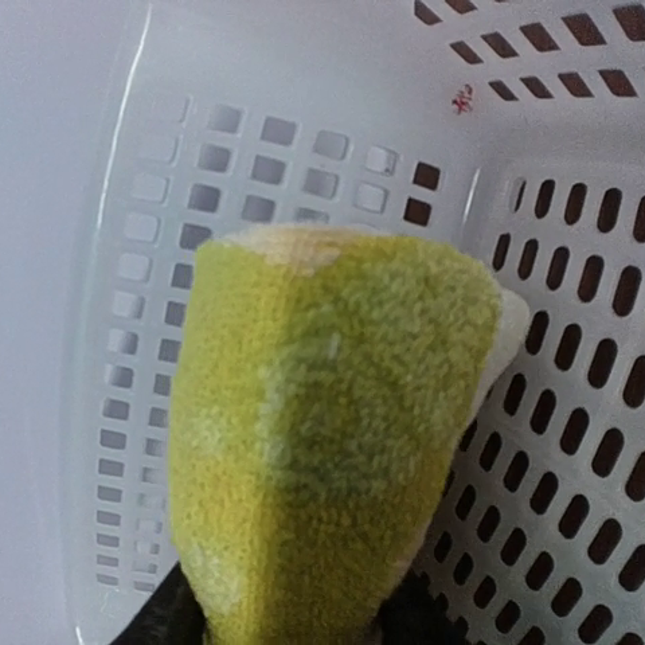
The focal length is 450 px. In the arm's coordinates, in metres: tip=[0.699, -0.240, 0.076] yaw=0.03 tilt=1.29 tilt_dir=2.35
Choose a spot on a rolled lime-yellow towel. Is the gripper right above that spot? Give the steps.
Rolled lime-yellow towel: at (313, 445)
Spot straight below the gripper: (441, 552)
Gap right in the picture ≈ 0.044 m, after correcting for the viewing angle (in raw pixels, the point is left of the landing spot)
Gap up in the picture ≈ 0.025 m
Picture right, in the arm's axes = (cos(yaw), sin(yaw)) = (cos(0.03), sin(0.03)) = (1.000, 0.030)
Picture up, in the arm's axes = (-sin(yaw), cos(yaw)) = (-0.030, 1.000)
Move = gap right × picture right + gap up × picture up = 0.044 × (1.000, 0.030) + 0.025 × (-0.030, 1.000) = (0.043, 0.026) m
New position = tip + move = (0.699, -0.240) + (0.043, 0.026) = (0.742, -0.214) m
Distance to move = √(0.043² + 0.026²) = 0.050 m
Lined up (within 0.02 m)? 0.050 ≥ 0.02, so no
